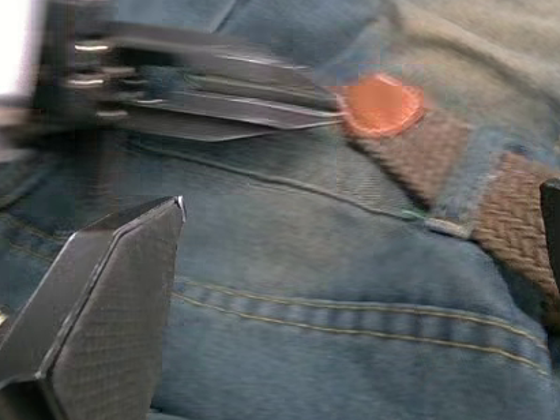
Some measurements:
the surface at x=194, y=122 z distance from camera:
193 millimetres
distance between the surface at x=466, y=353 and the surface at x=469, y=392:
10 millimetres
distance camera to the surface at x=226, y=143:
206 millimetres
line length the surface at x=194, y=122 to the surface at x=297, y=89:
40 millimetres
